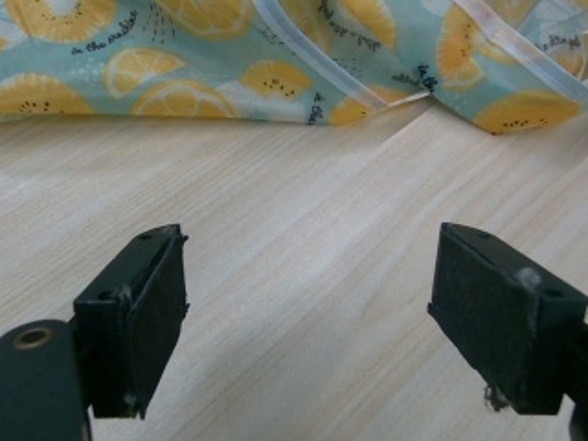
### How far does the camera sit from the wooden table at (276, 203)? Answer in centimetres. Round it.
Somewhere near 16 cm.

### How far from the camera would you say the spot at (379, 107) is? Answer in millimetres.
Estimated at 178 mm.

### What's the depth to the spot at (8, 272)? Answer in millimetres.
Maybe 137 mm.

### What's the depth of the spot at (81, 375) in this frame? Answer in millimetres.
59 mm or so.

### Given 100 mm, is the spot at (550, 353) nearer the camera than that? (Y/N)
Y

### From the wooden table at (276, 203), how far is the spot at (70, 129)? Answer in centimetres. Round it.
Estimated: 10 cm.

